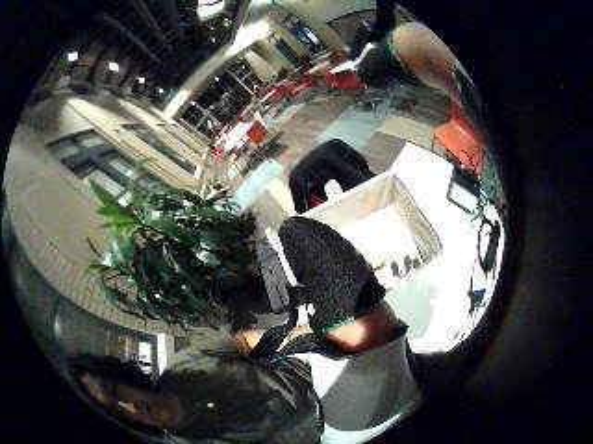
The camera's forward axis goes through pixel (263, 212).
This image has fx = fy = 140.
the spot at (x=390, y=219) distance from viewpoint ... 34.3 cm
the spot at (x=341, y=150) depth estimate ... 59.5 cm
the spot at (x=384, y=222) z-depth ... 35.3 cm
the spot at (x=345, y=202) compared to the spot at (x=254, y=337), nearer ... the spot at (x=345, y=202)
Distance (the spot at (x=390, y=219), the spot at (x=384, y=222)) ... 2.1 cm
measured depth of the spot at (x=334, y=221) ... 40.5 cm
